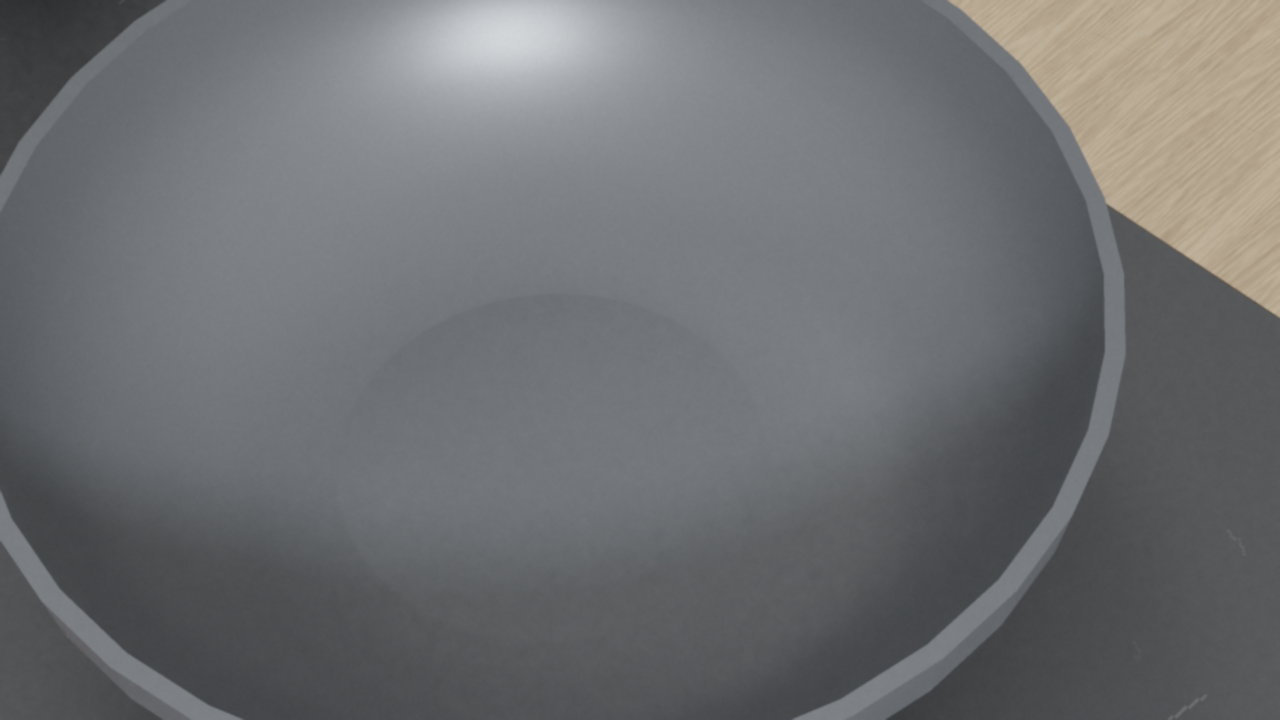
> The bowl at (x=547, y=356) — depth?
472 mm
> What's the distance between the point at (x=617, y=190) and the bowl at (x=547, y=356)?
35 mm
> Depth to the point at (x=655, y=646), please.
436 mm
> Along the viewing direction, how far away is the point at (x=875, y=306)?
468 mm
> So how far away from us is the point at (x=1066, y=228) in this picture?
439 mm
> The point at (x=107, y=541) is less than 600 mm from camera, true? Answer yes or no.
yes
